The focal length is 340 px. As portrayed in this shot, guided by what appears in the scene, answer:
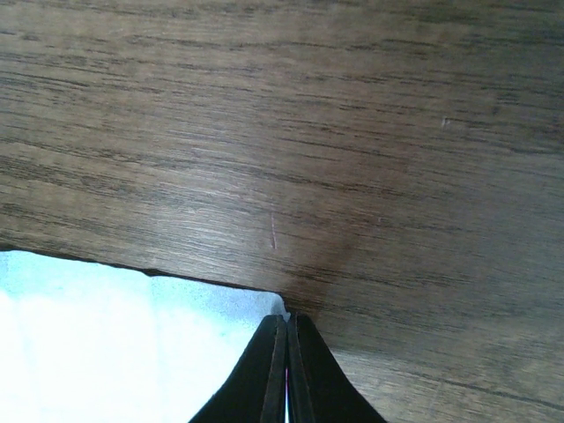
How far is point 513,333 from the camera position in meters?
0.085

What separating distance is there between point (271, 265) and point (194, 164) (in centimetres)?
3.2

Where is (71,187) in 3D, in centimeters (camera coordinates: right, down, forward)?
(-5.6, -0.7, 9.2)

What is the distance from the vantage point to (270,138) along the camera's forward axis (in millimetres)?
79

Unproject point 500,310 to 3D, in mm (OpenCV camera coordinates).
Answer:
(54, 24, 84)

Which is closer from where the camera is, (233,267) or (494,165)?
(494,165)

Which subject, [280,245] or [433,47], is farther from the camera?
[280,245]

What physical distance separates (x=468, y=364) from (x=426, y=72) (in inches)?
2.96

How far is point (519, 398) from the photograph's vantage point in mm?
92

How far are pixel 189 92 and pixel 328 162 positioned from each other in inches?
1.40

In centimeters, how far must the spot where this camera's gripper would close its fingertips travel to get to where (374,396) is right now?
3.3

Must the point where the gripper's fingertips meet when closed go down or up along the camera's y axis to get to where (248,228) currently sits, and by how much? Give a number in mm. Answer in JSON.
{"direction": "up", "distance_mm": 30}

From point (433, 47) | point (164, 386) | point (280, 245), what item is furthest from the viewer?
point (164, 386)

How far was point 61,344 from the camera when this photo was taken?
11.4 centimetres

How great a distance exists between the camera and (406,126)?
7.3 centimetres

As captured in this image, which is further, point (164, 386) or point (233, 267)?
point (164, 386)

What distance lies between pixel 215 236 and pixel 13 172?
2.33 inches

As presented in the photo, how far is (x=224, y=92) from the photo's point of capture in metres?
0.077

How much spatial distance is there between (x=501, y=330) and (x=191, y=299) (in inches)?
3.24

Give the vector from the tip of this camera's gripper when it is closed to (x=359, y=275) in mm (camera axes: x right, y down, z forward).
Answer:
(18, -18, -8)

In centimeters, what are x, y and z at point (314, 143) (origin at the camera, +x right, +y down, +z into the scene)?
(0.8, -1.5, 7.7)

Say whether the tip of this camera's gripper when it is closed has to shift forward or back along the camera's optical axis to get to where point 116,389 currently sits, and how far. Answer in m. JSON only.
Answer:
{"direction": "forward", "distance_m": 0.023}

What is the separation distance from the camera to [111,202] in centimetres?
9.2

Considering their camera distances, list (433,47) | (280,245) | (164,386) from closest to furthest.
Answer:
(433,47), (280,245), (164,386)

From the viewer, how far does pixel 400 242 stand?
82 mm

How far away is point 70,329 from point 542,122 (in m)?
0.139

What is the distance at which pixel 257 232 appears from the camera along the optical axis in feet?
0.287
